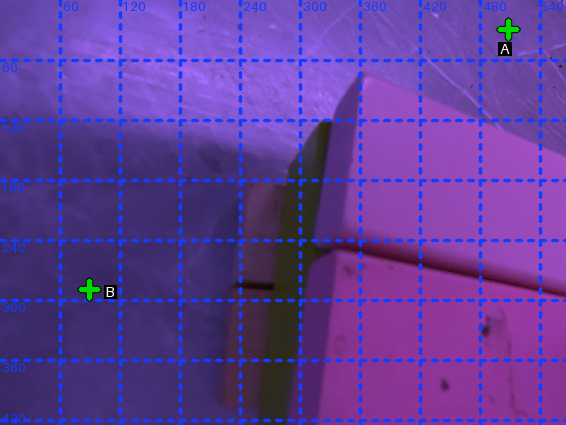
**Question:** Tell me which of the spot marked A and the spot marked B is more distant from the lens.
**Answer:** the spot marked A

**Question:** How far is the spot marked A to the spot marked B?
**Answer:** 0.189 meters

